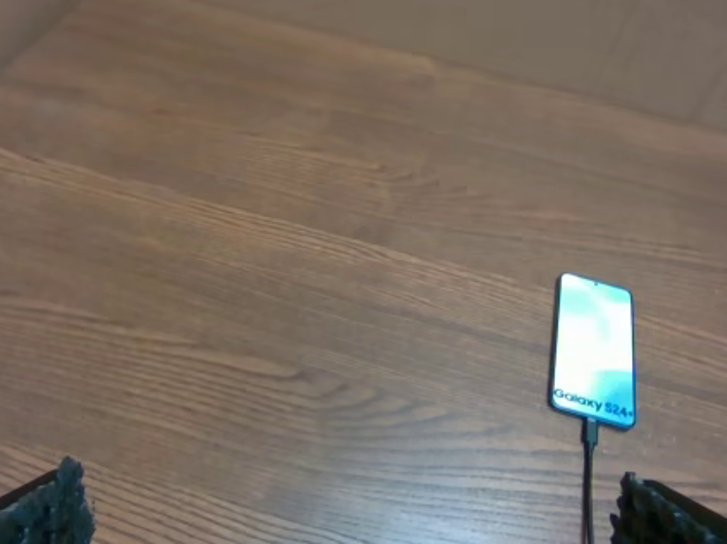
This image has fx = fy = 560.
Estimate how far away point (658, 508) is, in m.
0.084
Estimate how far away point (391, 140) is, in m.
0.674
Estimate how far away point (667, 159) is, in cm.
72.2
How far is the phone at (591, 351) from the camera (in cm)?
54.6
